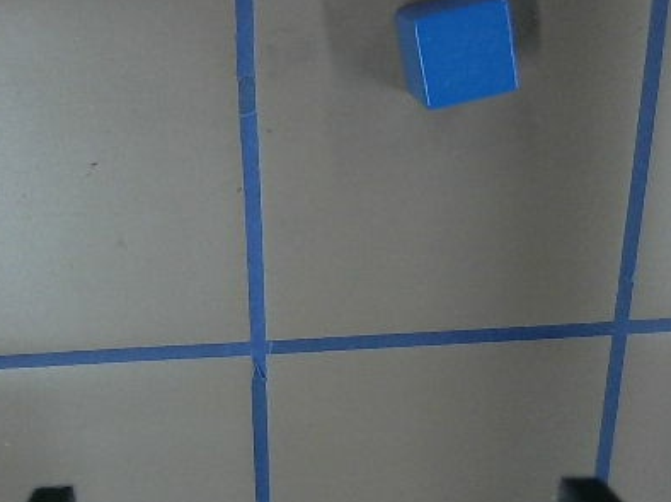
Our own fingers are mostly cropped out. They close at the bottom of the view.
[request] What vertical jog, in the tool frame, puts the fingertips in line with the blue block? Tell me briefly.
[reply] About 119 millimeters up.
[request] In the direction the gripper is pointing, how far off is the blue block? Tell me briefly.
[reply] I'd say 260 millimeters.
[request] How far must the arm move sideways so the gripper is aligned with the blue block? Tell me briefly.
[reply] Should be 91 millimeters right.
